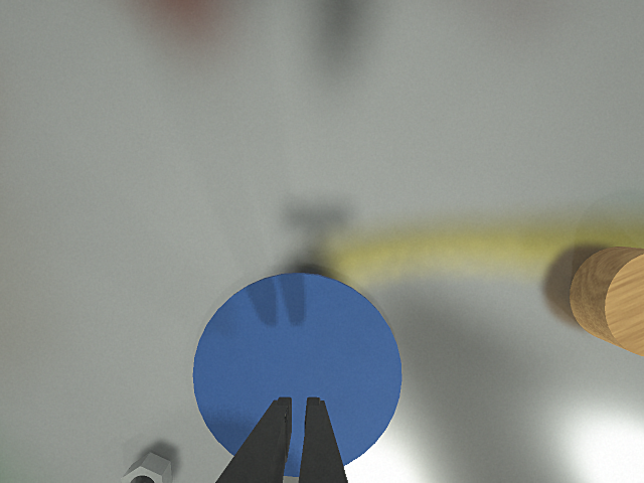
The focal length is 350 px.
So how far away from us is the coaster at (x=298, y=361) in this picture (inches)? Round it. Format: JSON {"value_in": 7}
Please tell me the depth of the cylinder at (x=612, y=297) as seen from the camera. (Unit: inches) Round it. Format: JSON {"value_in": 6}
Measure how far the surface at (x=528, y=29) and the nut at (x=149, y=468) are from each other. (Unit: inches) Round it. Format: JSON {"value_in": 11}
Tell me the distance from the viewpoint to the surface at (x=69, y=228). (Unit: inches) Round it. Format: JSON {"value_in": 7}
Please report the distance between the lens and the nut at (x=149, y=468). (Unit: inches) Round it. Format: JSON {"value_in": 7}
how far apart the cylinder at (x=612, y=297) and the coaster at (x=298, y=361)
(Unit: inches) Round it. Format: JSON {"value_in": 6}
